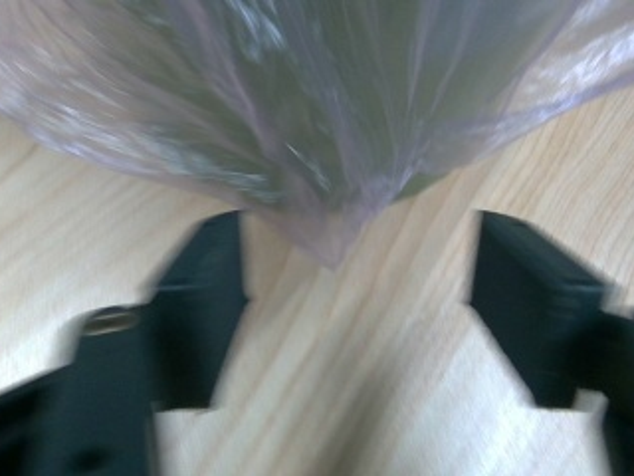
How far into the scene is the spot at pixel x=337, y=383, counting from the camera?
That's 0.130 m.

Give me the range from the camera to the spot at pixel x=288, y=411.
Maybe 0.125 m.

does the spot at pixel x=365, y=244 sit further than 0.3 m away from the lens
No.

which of the spot at pixel x=611, y=106 and the spot at pixel x=286, y=219 does the camera see from farther away
The spot at pixel x=611, y=106 lies farther out.

